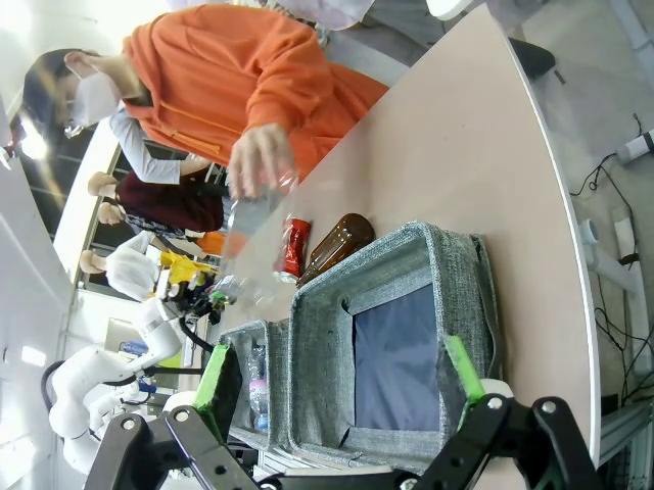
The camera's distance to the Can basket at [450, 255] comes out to 0.302 m.
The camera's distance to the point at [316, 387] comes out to 0.506 m.
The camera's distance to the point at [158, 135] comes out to 0.782 m.
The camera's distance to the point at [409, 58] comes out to 1.040 m.
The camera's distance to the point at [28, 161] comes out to 3.932 m.
